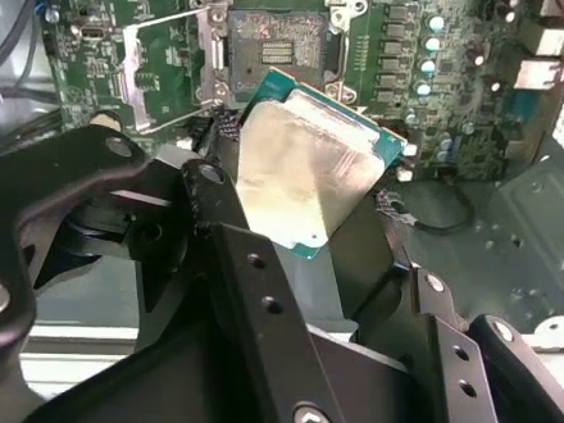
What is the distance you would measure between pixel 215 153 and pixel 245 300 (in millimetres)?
63

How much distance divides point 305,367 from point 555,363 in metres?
0.23

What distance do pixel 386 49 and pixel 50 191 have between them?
0.858 feet

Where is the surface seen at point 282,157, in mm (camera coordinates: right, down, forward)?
(0, -15, 142)

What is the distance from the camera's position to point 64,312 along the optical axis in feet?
0.81

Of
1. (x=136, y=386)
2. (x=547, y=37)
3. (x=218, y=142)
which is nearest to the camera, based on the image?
(x=136, y=386)

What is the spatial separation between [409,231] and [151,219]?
24.6 cm

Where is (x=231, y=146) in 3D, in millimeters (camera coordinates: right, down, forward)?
(-13, -17, 134)

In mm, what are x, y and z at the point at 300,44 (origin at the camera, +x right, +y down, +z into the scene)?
(11, -100, 305)

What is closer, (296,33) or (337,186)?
(337,186)

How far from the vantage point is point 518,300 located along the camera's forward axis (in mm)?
273

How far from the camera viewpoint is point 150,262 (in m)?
0.11

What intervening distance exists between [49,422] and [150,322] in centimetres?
4.5

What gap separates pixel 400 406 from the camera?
0.08 metres

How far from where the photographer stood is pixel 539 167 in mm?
304

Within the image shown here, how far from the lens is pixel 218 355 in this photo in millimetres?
74

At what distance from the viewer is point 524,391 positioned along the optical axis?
0.10 metres

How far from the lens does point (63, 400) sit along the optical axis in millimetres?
59

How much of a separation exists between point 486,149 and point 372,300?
0.859 feet

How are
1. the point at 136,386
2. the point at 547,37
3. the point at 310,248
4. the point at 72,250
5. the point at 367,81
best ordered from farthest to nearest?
the point at 367,81 → the point at 547,37 → the point at 310,248 → the point at 72,250 → the point at 136,386

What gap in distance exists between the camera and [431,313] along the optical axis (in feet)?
0.34

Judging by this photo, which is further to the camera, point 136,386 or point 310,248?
point 310,248

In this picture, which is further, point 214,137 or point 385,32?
point 385,32
